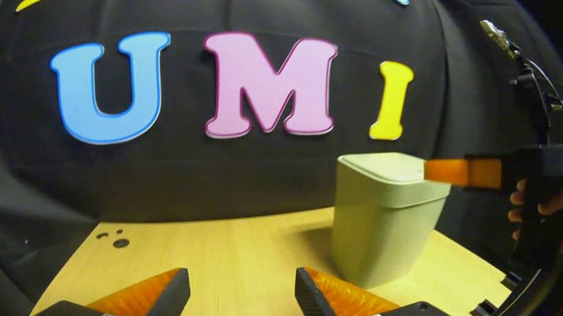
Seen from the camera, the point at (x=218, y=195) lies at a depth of 0.665 metres.
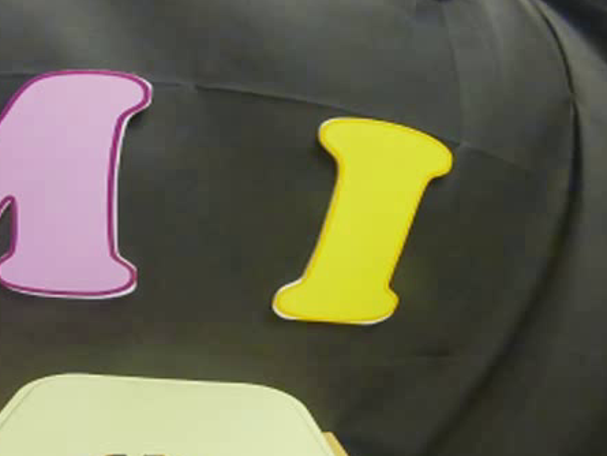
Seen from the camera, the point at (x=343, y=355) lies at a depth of 0.535 metres.
